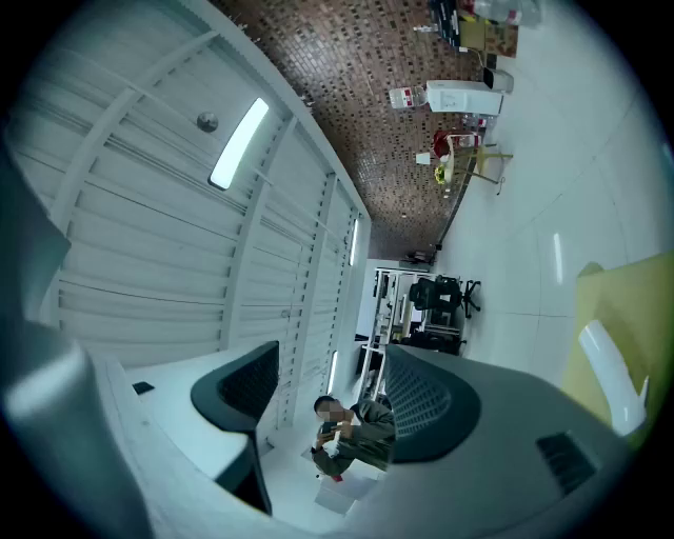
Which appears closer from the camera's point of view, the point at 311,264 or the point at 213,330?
the point at 213,330

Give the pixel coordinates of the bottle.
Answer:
(611, 374)

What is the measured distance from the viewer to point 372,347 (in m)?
3.548

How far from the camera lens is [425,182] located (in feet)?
9.040

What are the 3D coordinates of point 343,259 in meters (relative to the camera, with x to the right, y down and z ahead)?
(0.306, -0.143, 4.325)

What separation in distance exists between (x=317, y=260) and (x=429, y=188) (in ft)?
9.132

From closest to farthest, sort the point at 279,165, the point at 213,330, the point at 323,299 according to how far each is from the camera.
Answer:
the point at 213,330, the point at 279,165, the point at 323,299

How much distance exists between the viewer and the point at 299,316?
2.848m

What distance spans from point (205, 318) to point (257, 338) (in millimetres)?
836

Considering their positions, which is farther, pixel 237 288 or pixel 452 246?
pixel 452 246

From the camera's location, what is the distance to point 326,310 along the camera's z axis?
374.5 cm

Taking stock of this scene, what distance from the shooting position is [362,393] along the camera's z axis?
3.413 meters

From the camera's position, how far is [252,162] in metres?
1.706

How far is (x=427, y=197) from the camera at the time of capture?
3.165 metres

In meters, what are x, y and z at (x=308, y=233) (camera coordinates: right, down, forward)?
(-0.448, -0.579, 2.883)

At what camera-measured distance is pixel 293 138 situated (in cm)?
222.9

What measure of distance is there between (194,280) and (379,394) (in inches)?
163.79

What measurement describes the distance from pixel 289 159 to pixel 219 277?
2018 millimetres
